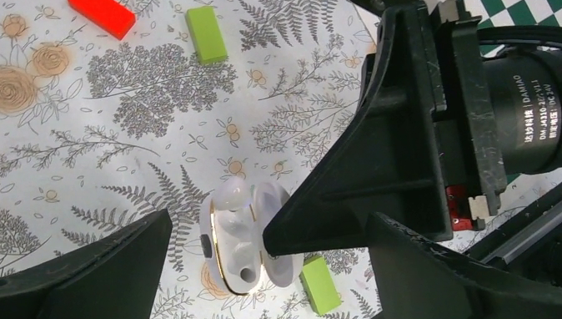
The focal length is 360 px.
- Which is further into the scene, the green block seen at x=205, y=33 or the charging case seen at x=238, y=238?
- The green block is further.
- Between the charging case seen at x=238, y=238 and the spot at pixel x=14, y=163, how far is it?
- That's roughly 22.8 cm.
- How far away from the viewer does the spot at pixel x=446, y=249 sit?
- 10.2 cm, roughly.
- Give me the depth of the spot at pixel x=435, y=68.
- The depth is 15.0 cm.
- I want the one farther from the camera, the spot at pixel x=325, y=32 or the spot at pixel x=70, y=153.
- The spot at pixel x=325, y=32.
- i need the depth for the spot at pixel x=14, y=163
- Close to 28.4 cm.
